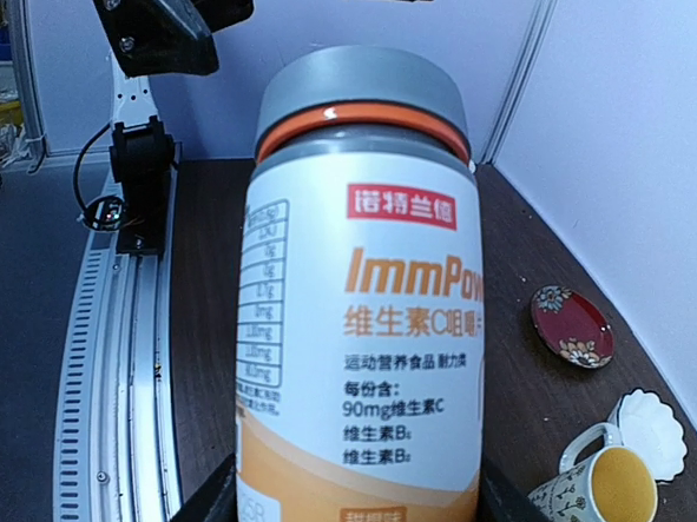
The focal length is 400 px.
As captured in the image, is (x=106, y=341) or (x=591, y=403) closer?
(x=106, y=341)

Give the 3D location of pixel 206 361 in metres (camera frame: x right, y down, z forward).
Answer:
(-0.153, 0.109, 0.407)

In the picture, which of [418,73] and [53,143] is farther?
[53,143]

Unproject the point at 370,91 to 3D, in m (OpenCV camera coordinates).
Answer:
(0.004, -0.031, 0.068)

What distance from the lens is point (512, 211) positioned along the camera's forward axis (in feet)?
2.518

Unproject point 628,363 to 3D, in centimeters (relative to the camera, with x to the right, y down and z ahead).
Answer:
(44.4, 16.4, 51.5)

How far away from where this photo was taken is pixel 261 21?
1.953 ft

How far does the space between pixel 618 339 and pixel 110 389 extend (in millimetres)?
721

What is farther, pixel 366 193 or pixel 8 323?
pixel 8 323

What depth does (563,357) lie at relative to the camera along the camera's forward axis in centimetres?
48.4

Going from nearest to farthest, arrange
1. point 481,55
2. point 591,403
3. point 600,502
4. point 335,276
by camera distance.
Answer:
point 335,276, point 600,502, point 591,403, point 481,55

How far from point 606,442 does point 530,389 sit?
0.524 ft

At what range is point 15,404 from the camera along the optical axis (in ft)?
0.988

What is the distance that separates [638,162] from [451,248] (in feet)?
2.370

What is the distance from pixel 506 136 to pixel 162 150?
0.775 metres

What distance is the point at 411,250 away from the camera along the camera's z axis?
0.064 metres

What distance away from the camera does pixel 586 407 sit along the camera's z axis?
44.5cm

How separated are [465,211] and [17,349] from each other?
1.645 ft

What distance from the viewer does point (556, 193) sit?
76.3 centimetres

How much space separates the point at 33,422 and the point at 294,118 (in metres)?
0.428

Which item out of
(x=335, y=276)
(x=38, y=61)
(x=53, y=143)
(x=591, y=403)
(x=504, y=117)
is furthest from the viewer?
(x=504, y=117)

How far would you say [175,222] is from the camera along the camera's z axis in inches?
21.95

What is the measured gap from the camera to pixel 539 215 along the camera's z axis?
0.780m
